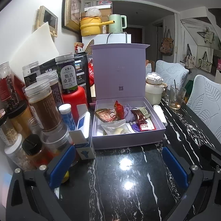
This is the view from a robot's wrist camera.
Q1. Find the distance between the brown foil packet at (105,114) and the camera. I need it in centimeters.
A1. 35.5 centimeters

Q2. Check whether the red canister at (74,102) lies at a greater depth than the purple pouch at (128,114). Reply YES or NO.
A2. NO

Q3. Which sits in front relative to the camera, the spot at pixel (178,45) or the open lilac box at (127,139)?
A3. the open lilac box at (127,139)

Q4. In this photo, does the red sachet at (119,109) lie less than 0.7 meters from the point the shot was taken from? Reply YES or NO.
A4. YES

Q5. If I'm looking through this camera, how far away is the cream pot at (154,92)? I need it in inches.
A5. 17.1 inches

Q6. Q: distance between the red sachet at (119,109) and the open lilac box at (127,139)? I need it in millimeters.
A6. 129 millimeters

